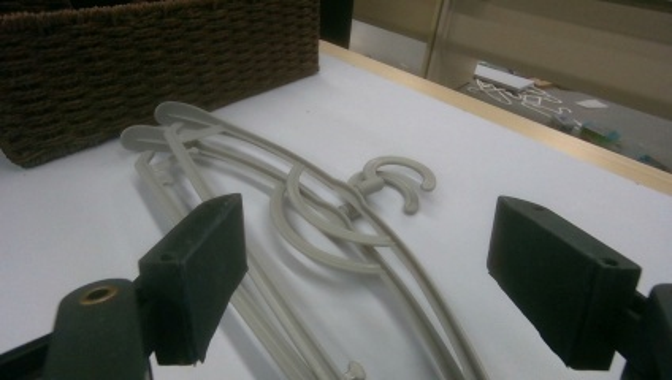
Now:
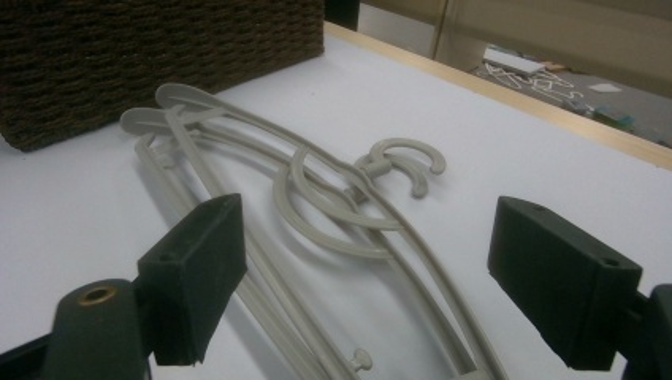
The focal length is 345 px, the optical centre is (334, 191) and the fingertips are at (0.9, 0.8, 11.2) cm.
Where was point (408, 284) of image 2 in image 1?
[399, 298]
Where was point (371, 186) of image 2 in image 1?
[364, 203]
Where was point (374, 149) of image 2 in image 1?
[368, 167]
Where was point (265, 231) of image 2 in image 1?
[262, 247]
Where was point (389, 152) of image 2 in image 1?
[381, 170]
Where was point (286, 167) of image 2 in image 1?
[282, 184]
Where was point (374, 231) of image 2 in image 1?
[368, 248]
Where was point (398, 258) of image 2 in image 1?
[390, 273]
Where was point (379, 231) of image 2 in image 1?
[372, 248]
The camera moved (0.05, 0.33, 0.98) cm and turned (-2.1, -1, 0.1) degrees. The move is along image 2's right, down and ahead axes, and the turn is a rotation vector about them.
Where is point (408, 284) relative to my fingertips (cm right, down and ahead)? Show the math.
In image 1: (399, 298)
Lens distortion: small
Corrected for the turn = (399, 298) rotated by (2.1, 1, -0.1) degrees = (405, 285)
Disparity in x = 405 - 408 = -3 px, too small to triangulate
Depth ≈ 21.4 cm
Right of the camera = (x - centre x) * depth / focal length = (408 - 334) * 21.4 / 345 = 4.6 cm
Down from the camera = (y - centre y) * depth / focal length = (284 - 191) * 21.4 / 345 = 5.8 cm
Offset = (right, down, depth) - fingertips = (4.6, 5.8, 21.4) - (0.9, 0.8, 11.2) = (3.7, 5.0, 10.2) cm
Between the fingers? no
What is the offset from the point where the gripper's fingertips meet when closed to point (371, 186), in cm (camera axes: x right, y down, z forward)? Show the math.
In image 1: (364, 203)
Lens distortion: small
Corrected for the turn = (364, 203) rotated by (2.1, 1, -0.1) degrees = (370, 190)
Disparity in y = 190 - 186 = 4 px, too small to triangulate
Depth ≈ 26.5 cm
Right of the camera = (x - centre x) * depth / focal length = (371 - 334) * 26.5 / 345 = 2.8 cm
Down from the camera = (y - centre y) * depth / focal length = (186 - 191) * 26.5 / 345 = -0.4 cm
Offset = (right, down, depth) - fingertips = (2.8, -0.4, 26.5) - (0.9, 0.8, 11.2) = (1.9, -1.2, 15.3) cm
Between the fingers? no
